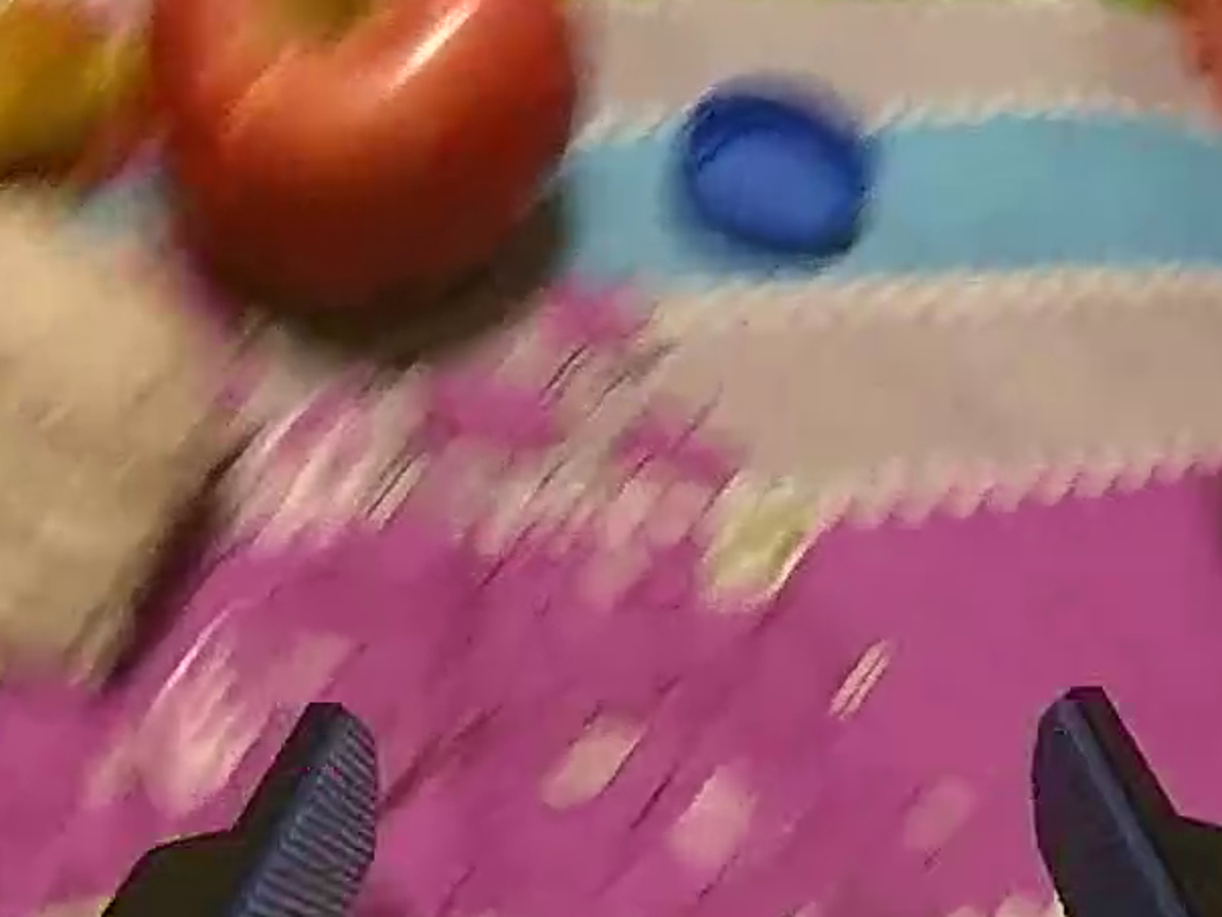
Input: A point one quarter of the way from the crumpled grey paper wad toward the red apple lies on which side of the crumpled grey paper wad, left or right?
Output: Right
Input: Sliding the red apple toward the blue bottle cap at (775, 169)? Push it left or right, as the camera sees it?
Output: Right
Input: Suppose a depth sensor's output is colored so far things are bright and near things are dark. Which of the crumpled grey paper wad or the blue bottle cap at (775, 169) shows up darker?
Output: The crumpled grey paper wad
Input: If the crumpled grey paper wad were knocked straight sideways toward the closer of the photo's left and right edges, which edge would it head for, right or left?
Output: Left
